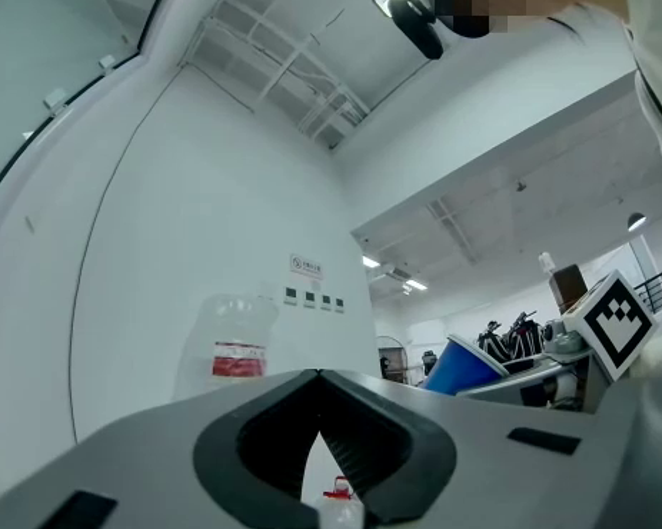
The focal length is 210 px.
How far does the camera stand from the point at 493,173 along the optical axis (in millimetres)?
3034

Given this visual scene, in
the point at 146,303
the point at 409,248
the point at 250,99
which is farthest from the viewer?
the point at 409,248

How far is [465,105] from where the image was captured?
1385 mm

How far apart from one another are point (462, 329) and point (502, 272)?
2.055 m

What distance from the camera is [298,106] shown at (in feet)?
6.747

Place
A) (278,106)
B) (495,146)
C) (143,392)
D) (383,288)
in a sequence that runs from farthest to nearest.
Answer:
(383,288)
(278,106)
(495,146)
(143,392)

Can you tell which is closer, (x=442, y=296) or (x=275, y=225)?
(x=275, y=225)

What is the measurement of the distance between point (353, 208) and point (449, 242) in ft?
12.039

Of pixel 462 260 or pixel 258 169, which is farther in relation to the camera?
pixel 462 260

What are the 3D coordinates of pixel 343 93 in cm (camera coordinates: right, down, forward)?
(14.2, -174.0, 185.0)

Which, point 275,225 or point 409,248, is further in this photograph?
point 409,248

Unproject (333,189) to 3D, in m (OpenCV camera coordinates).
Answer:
(0.032, -0.783, 2.169)

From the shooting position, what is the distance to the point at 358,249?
6.716ft

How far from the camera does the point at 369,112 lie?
7.107 feet

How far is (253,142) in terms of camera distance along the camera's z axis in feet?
4.841

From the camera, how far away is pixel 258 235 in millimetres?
1192

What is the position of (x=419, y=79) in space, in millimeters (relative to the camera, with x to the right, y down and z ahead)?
(964, -1977, 1792)

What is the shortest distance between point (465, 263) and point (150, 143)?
263.84 inches

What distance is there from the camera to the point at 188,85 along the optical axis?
1129mm

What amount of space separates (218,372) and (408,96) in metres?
2.735

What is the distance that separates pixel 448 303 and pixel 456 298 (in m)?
0.293

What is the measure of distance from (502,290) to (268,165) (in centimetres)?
616.1

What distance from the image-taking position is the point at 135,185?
28.54 inches
